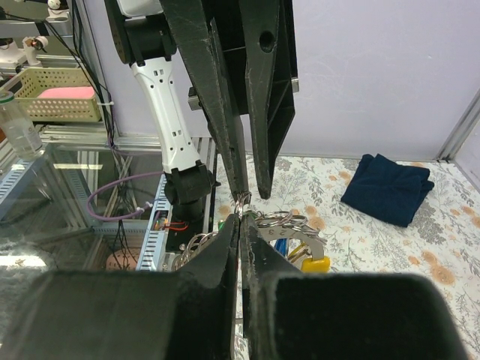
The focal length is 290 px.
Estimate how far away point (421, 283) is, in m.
0.034
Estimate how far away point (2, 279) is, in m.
0.526
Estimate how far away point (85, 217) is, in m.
0.649
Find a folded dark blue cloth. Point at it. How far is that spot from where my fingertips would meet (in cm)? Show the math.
Where the fingertips would meet: at (241, 220), depth ≈ 14.9 cm
Folded dark blue cloth: at (386, 187), depth ≈ 71.7 cm
Forward = object depth - fingertip depth = 71.7 - 14.9 = 56.8 cm
Right of the fingertips ≈ 35.4 cm
Down from the fingertips ≈ -0.9 cm
Distance = √(forward² + right² + down²) = √(56.8² + 35.4² + (-0.9)²) = 66.9 cm
